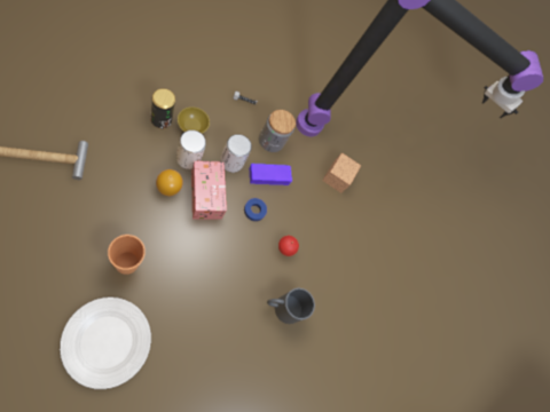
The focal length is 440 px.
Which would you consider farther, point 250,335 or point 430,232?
point 430,232

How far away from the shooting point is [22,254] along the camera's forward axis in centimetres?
107.5

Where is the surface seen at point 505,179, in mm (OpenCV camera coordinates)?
(844, -101, 1659)

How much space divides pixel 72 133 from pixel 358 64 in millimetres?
826

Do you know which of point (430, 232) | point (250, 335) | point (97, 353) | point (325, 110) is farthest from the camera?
point (430, 232)

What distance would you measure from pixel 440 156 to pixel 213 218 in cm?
87.5

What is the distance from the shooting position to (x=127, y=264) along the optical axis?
114.1cm

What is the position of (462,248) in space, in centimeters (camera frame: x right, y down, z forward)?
(61.1, 13.9, 148.4)

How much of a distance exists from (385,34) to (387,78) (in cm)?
63.8

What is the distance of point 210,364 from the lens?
1120 millimetres

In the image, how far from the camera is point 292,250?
1.25 metres

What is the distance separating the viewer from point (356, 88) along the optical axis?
1.61 m

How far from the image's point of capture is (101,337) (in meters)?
1.06

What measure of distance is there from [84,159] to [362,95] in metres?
0.99

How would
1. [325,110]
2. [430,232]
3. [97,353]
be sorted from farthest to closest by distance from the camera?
[430,232], [325,110], [97,353]

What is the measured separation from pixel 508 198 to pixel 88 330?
4.744 ft

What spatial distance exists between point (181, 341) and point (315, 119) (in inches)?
30.21

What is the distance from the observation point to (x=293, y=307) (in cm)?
123.6

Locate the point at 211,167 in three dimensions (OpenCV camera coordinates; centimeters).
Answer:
(-18.2, -11.0, 123.9)

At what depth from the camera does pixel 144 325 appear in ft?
3.58

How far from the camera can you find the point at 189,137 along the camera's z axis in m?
1.21

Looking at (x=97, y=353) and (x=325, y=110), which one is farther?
(x=325, y=110)
